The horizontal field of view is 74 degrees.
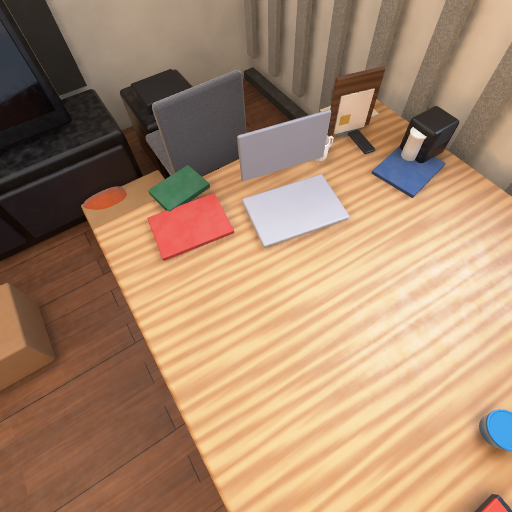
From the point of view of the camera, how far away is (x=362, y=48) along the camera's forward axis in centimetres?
195.3

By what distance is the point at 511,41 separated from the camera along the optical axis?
133.1 cm

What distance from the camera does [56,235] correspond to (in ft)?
7.575

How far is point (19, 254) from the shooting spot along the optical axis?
224.0 cm

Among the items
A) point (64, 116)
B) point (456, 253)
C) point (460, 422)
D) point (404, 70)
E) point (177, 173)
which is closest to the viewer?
point (460, 422)

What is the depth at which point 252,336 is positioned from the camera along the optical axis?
3.765 feet

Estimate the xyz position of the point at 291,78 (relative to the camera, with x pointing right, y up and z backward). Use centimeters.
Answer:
(28.0, 140.1, -267.3)

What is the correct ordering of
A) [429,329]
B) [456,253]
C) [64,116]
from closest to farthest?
[429,329] → [456,253] → [64,116]

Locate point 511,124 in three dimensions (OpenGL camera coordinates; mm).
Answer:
(1114, 574, -1477)

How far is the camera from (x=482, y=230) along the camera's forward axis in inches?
52.52

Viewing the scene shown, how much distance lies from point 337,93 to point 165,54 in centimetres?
177.3

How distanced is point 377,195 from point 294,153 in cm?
41.3

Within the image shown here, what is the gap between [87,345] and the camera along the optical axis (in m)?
1.909

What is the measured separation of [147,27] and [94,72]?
0.492 metres

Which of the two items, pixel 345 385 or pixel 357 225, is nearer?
pixel 345 385

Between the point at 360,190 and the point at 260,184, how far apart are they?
43.3 cm

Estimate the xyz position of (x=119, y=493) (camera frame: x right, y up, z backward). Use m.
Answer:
(-0.624, -1.087, -1.549)

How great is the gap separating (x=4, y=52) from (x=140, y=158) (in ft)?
3.661

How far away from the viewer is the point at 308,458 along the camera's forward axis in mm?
961

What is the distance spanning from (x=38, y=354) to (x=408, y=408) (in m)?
1.733

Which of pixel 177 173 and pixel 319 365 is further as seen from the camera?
pixel 177 173

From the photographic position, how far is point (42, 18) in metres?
2.020

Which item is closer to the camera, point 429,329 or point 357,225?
point 429,329
